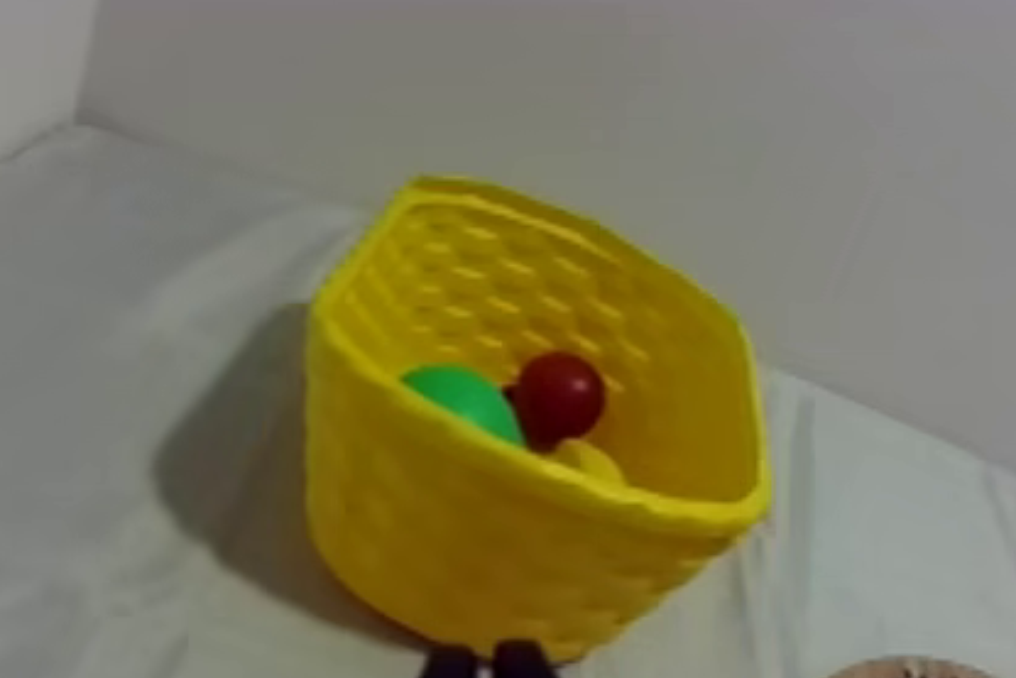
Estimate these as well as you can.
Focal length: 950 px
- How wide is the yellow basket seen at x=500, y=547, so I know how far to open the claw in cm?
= 16.6
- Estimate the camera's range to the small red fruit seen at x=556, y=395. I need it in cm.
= 46.9
